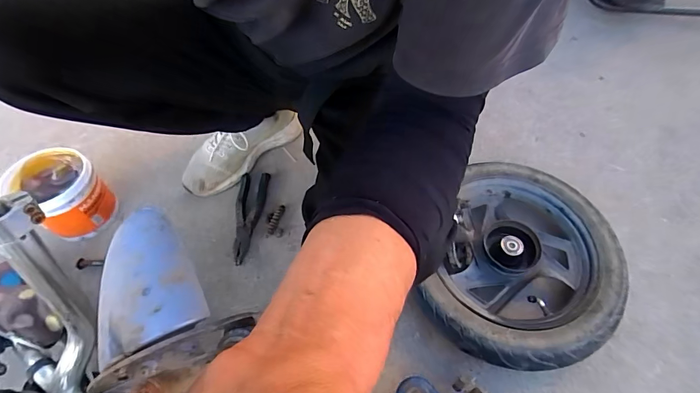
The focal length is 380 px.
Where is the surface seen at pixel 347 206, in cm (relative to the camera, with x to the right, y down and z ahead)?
(-0.1, 0.6, 20.5)

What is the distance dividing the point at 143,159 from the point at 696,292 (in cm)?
103.6

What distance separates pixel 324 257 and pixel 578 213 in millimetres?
567

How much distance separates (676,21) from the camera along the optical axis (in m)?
0.925

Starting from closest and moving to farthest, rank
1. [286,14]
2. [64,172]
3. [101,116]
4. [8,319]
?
[286,14] → [101,116] → [8,319] → [64,172]

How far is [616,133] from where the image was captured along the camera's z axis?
79.3cm

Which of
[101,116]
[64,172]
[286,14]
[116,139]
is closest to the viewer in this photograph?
[286,14]

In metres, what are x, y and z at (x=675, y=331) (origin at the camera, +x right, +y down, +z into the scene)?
(0.523, 0.218, 0.562)

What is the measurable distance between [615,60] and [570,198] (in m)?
0.628

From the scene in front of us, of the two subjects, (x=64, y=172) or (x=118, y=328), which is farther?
(x=64, y=172)

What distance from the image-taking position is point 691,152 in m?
0.677

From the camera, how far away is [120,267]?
37.2 cm

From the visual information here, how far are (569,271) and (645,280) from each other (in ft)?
0.470

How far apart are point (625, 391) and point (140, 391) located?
0.632m

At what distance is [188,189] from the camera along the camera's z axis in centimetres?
73.5

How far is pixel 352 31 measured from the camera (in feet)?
1.026

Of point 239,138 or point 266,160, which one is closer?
point 239,138

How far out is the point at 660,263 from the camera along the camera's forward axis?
58.8 centimetres

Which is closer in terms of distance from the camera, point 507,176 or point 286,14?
point 286,14

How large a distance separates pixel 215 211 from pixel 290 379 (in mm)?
643

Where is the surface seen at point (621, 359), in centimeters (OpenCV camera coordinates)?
(42.3, 25.4, 55.2)

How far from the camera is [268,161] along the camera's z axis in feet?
2.567

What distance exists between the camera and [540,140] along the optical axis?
0.758 m
